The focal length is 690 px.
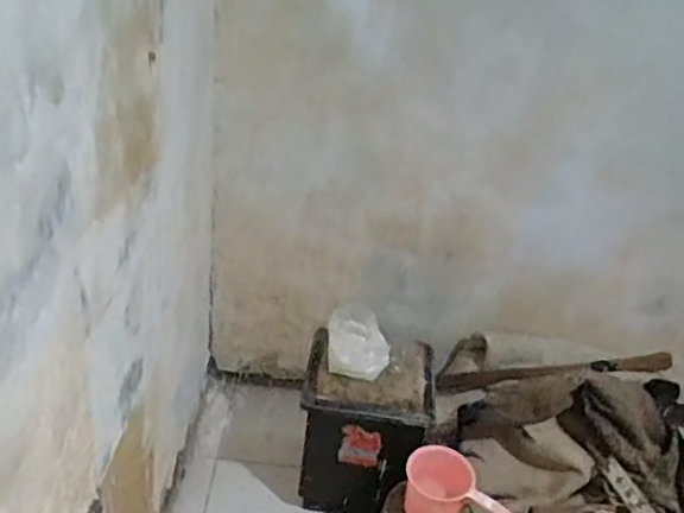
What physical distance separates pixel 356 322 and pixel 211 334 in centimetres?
46.4

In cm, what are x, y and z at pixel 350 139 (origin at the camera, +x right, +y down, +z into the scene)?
(1.9, -25.2, 149.4)

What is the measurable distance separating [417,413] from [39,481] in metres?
0.835

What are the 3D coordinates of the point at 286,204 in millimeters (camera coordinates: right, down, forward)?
(-132, -123, 1654)

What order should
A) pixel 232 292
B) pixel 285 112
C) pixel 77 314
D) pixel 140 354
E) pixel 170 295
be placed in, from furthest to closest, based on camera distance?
pixel 232 292
pixel 285 112
pixel 170 295
pixel 140 354
pixel 77 314

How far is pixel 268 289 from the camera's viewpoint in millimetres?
1805

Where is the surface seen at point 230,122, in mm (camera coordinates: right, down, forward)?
(-245, -294, 1528)

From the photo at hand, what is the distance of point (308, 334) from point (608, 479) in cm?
81.1

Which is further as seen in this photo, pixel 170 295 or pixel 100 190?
pixel 170 295

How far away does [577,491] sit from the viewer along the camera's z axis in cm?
154.7

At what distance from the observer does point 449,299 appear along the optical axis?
1777 mm

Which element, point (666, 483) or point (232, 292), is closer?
point (666, 483)

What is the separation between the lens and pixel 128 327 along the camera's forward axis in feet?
3.665

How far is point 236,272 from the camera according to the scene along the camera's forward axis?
1.763 meters

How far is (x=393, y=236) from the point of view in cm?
170.3

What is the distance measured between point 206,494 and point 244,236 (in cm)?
62.3

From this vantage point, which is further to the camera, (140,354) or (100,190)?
(140,354)

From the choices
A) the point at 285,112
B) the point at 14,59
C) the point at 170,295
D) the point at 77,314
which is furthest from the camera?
the point at 285,112

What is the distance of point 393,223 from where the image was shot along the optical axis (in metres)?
1.674

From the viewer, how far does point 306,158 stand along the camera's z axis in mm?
1562

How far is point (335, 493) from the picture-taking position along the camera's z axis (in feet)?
5.317

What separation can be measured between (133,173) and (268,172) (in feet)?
1.920

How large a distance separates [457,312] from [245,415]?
62.6cm
